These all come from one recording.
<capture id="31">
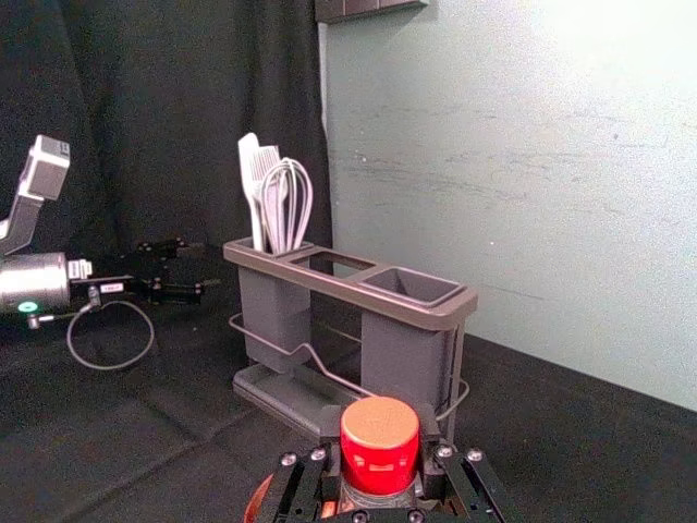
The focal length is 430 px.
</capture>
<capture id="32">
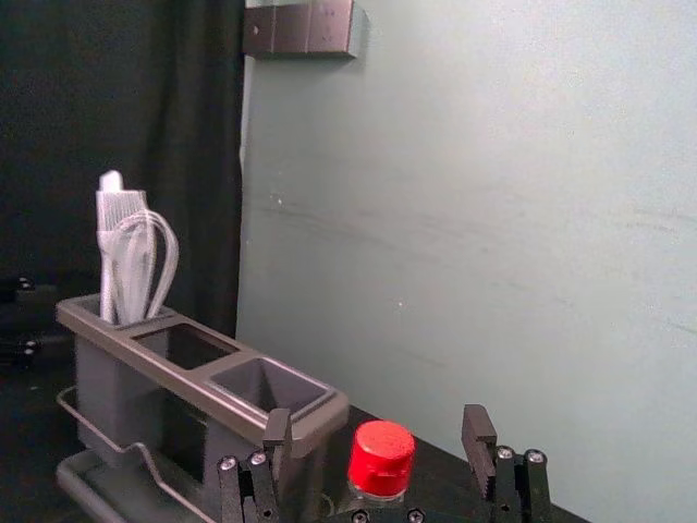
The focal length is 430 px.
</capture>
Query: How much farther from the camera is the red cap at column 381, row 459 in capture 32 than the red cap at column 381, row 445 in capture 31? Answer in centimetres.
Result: 6.6 centimetres
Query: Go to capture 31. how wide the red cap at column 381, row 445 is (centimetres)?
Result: 2.6 centimetres
